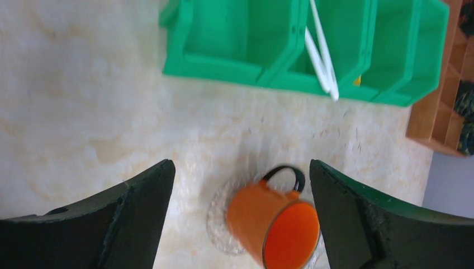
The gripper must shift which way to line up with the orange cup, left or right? right
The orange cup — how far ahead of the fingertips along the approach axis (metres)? approximately 0.010 meters
